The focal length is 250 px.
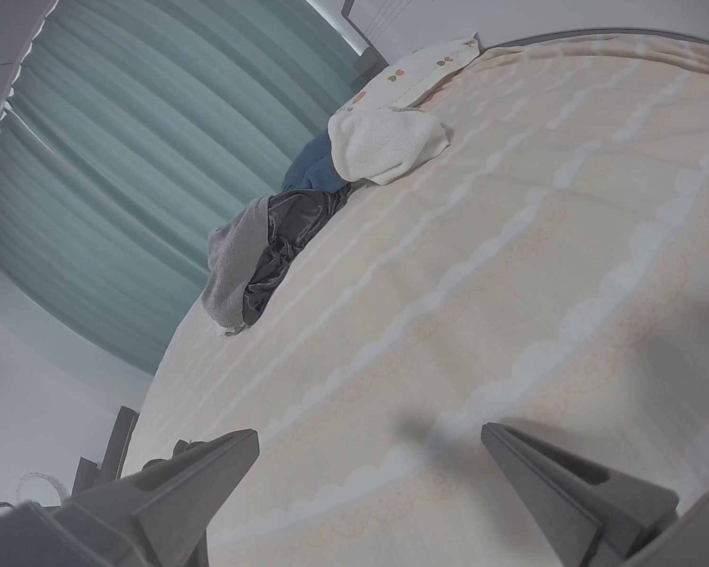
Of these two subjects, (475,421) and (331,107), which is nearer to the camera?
(475,421)

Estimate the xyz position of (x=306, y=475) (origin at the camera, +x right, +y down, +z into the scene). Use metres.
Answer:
(-0.034, 0.130, 0.138)

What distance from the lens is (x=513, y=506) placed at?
2.41 inches

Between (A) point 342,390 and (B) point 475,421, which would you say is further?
(A) point 342,390

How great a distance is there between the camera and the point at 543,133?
0.171m

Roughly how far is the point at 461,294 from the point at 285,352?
18.8cm

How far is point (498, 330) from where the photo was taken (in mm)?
113

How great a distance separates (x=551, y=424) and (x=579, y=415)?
0.039 ft

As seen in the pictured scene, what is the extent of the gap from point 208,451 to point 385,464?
0.091 m

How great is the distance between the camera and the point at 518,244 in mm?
133

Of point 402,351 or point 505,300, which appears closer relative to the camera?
point 505,300

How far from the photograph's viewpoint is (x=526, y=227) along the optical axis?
134 millimetres

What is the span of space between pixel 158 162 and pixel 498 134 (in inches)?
70.66

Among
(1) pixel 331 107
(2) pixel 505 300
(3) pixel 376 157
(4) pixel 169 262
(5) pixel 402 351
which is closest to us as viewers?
(2) pixel 505 300

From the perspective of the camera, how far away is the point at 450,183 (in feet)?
0.739

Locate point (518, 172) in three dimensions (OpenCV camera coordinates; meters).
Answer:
(0.131, -0.093, 0.168)

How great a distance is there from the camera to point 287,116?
4.144ft

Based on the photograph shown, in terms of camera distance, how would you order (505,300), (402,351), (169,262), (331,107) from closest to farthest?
1. (505,300)
2. (402,351)
3. (331,107)
4. (169,262)

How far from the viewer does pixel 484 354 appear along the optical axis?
0.111 metres

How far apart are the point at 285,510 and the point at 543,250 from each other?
0.238 metres

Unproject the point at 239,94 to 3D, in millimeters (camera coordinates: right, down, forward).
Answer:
(-648, -1075, 1135)

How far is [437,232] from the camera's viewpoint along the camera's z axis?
7.64 inches

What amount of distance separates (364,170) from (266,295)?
0.237 m
